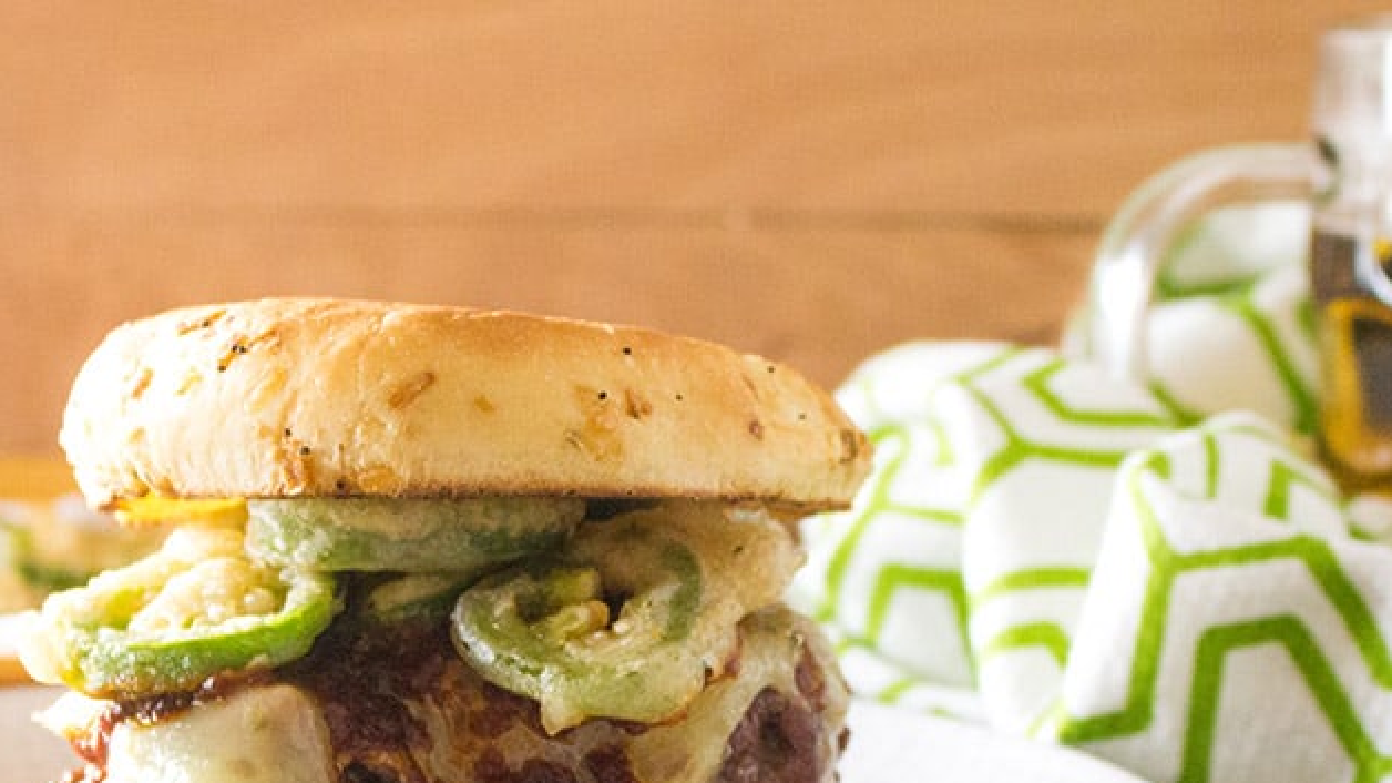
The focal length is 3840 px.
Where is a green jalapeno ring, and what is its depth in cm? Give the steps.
Pixel: (406, 531)
Edge pixels: (247, 540), (579, 522)
Span in pixels = √((579 − 247)² + (540 − 522)²) = 332 px
True span ≈ 4.3 cm
Depth = focal length × true span / span in pixels = 3840 × 4.3 / 332 = 49.7 cm
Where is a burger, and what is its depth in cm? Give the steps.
Pixel: (444, 666)
Edge pixels: (32, 626), (843, 706)
Span in pixels = √((843 − 32)² + (706 − 626)²) = 815 px
True span ≈ 10.5 cm
Depth = focal length × true span / span in pixels = 3840 × 10.5 / 815 = 49.5 cm
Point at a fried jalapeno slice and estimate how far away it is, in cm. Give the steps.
Pixel: (628, 611)
Edge pixels: (473, 668), (796, 548)
Span in pixels = √((796 − 473)² + (668 − 548)²) = 345 px
True span ≈ 4.4 cm
Depth = focal length × true span / span in pixels = 3840 × 4.4 / 345 = 49.0 cm
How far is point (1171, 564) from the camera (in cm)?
60.2
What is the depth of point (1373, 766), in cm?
58.9
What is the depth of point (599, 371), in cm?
48.0
